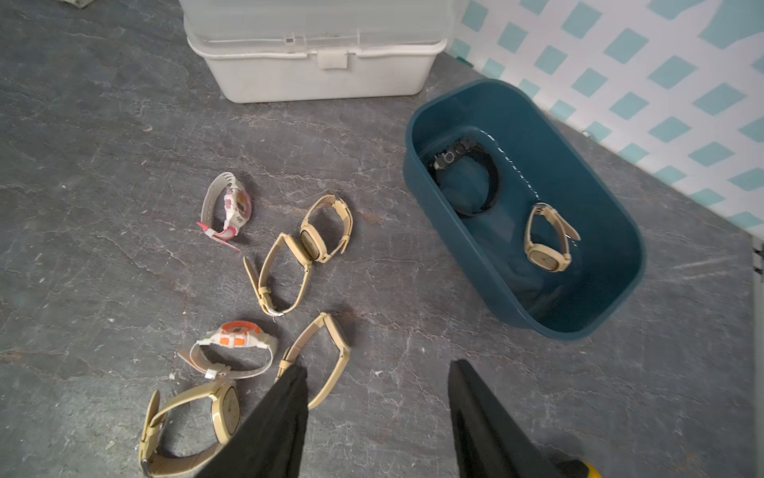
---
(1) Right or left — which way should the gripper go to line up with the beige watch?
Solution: left
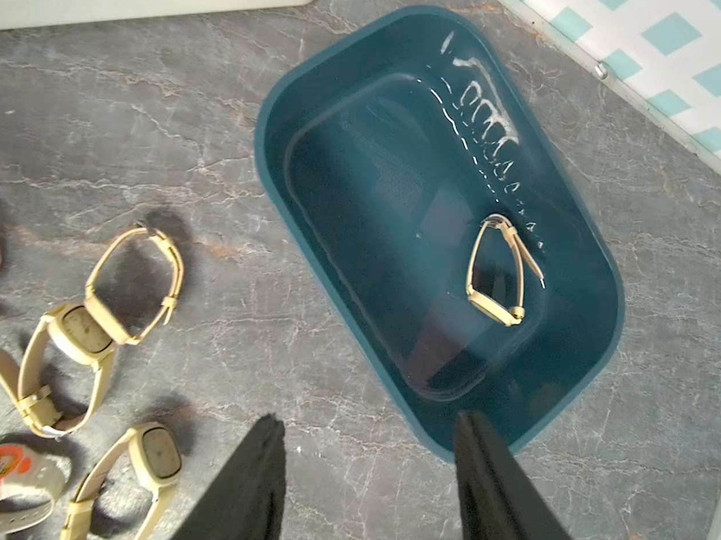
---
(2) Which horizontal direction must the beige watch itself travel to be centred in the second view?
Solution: left
